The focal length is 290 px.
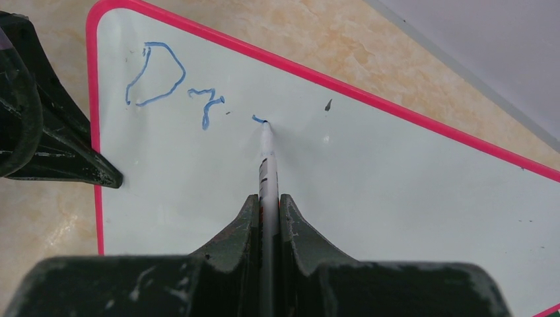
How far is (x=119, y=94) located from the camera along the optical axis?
0.179 meters

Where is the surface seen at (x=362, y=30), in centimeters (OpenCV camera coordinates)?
(13.0, -20.6, 44.8)

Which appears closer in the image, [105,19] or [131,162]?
[105,19]

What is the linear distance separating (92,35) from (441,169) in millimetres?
226

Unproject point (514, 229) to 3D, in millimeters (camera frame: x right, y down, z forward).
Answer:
(175, 51, 210)

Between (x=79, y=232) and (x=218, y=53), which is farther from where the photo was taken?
(x=79, y=232)

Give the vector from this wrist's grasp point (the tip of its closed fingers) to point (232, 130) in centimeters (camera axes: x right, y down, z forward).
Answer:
(-2.7, -4.0, 3.7)

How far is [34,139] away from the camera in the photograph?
5.97 inches

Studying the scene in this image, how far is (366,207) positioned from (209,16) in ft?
1.195

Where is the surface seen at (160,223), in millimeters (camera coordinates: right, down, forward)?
(-105, 55, 249)

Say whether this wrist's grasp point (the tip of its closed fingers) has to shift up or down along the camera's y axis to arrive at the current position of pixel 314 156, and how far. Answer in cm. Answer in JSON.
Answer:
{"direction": "up", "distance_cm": 2.3}

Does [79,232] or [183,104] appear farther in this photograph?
[79,232]

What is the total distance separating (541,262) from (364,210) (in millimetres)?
155

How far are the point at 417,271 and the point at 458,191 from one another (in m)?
0.195

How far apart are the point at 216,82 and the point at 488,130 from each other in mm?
463

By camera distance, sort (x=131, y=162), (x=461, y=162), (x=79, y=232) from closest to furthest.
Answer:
1. (x=461, y=162)
2. (x=131, y=162)
3. (x=79, y=232)

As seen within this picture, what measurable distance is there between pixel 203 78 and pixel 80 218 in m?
0.297

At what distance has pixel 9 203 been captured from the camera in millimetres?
341

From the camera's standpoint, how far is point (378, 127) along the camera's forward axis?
0.174 metres

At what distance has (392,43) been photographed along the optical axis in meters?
0.452

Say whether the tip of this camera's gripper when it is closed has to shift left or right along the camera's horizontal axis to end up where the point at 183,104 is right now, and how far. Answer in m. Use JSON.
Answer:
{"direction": "left", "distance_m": 0.056}

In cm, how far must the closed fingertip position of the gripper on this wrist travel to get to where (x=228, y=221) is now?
10.2

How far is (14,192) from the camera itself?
0.344 metres

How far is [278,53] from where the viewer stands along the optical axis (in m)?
0.424

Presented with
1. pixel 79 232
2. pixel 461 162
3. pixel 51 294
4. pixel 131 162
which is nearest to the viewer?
pixel 51 294

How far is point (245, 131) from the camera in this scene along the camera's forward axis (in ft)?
0.610

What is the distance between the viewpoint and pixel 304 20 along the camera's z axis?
17.23 inches
